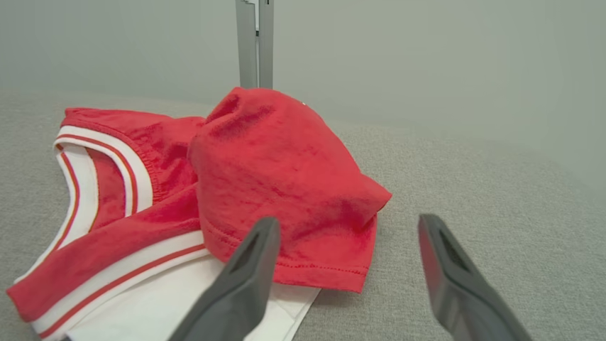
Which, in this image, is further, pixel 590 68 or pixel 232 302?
pixel 590 68

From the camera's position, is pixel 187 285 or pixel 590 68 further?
pixel 590 68

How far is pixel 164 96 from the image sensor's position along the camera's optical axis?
856mm

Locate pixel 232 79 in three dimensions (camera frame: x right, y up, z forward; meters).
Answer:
(-0.155, 0.200, 0.816)

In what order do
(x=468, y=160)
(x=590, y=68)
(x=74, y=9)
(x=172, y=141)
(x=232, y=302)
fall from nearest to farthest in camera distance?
(x=232, y=302) < (x=172, y=141) < (x=468, y=160) < (x=590, y=68) < (x=74, y=9)

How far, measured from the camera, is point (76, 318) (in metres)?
0.198

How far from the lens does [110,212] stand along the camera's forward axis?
0.273 meters

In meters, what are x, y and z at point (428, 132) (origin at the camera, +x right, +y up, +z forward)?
(0.183, 0.055, 0.499)

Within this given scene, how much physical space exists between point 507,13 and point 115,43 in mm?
827

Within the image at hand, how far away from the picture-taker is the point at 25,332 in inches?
7.88

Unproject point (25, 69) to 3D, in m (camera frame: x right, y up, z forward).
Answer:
(-0.637, 0.232, 0.861)

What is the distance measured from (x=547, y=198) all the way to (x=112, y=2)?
861 millimetres

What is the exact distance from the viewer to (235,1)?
2.437 ft

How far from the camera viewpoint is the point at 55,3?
78.3 centimetres

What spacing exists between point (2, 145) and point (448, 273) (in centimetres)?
43.6

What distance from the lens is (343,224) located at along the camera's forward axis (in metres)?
0.238

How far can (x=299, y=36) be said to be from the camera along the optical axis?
0.771 m

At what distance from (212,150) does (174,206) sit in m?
0.064

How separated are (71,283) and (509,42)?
83.0 centimetres

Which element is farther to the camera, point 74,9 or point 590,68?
point 74,9

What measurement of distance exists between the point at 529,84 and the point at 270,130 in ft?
2.469

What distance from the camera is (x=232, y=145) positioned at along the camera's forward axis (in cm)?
22.4

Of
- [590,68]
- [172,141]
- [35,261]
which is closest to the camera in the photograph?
[35,261]
